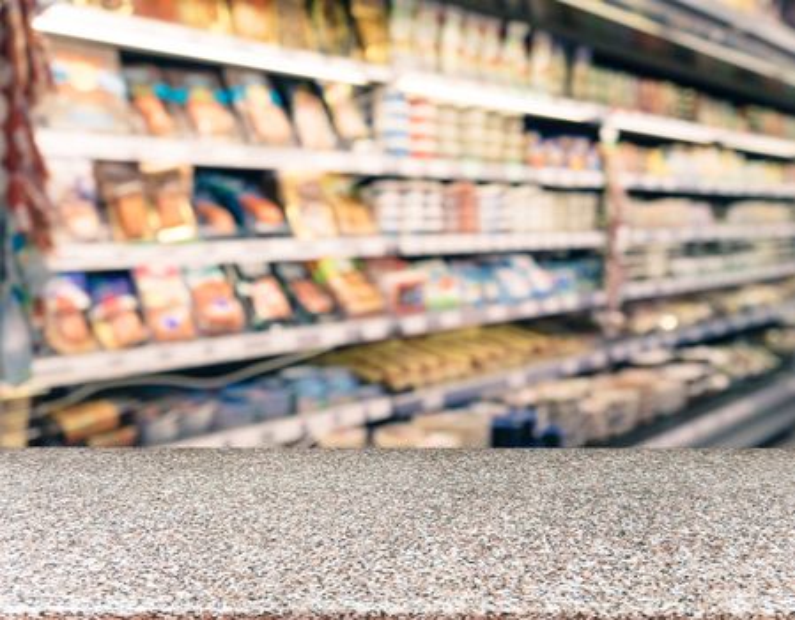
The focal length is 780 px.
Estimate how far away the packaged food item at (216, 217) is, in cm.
206.8
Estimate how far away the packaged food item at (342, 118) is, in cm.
230.7
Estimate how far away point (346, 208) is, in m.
2.37
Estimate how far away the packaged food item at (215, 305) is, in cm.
203.3
